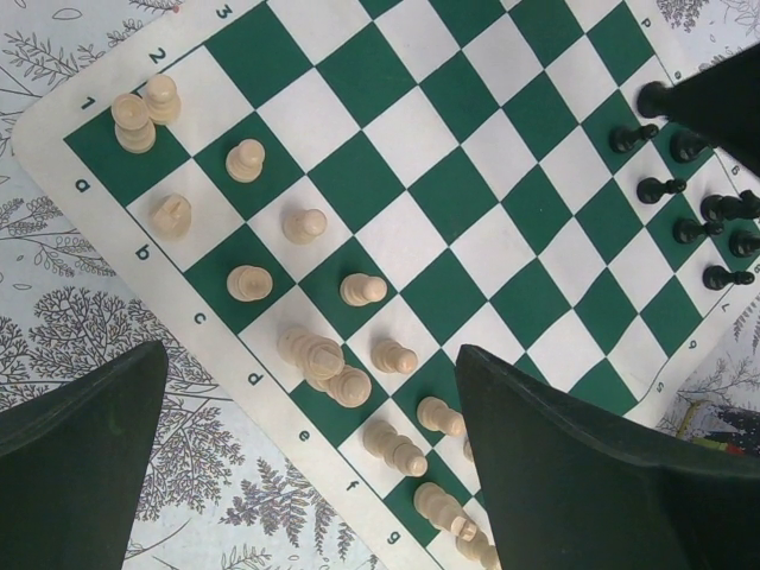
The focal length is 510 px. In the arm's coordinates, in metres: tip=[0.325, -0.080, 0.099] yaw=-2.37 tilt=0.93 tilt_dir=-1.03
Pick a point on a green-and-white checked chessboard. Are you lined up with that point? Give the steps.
Green-and-white checked chessboard: pixel (431, 109)
Spot straight below the gripper: (258, 335)
Error right in the picture ≈ 0.088 m
Error up in the picture ≈ 0.114 m
Picture right, in the arm's axes = (cos(yaw), sin(yaw)) = (cos(-2.37), sin(-2.37)) = (-0.717, -0.697)
Picture up, in the arm's axes = (-sin(yaw), cos(yaw)) = (0.697, -0.717)
Move = error right × picture right + error up × picture up = 0.088 × (-0.717, -0.697) + 0.114 × (0.697, -0.717) = (0.016, -0.143) m
Target = tip + move = (0.325, -0.080) + (0.016, -0.143) = (0.341, -0.223) m
Length of the move = √(0.016² + (-0.143)²) = 0.144 m
Lined up (within 0.02 m)? 0.144 ≥ 0.02, so no
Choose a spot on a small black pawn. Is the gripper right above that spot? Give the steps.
Small black pawn: pixel (719, 278)
Spot straight below the gripper: (258, 335)
Error right in the picture ≈ 0.286 m
Error up in the picture ≈ 0.032 m
Picture right, in the arm's axes = (cos(yaw), sin(yaw)) = (cos(-2.37), sin(-2.37)) = (-0.717, -0.697)
Picture up, in the arm's axes = (-sin(yaw), cos(yaw)) = (0.697, -0.717)
Move = error right × picture right + error up × picture up = 0.286 × (-0.717, -0.697) + 0.032 × (0.697, -0.717) = (-0.183, -0.222) m
Target = tip + move = (0.325, -0.080) + (-0.183, -0.222) = (0.142, -0.302) m
Length of the move = √((-0.183)² + (-0.222)²) = 0.288 m
Lined up (within 0.02 m)? 0.288 ≥ 0.02, so no
